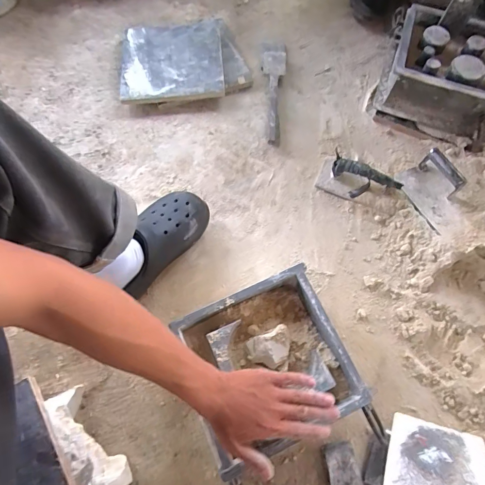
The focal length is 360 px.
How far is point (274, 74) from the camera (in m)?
0.872
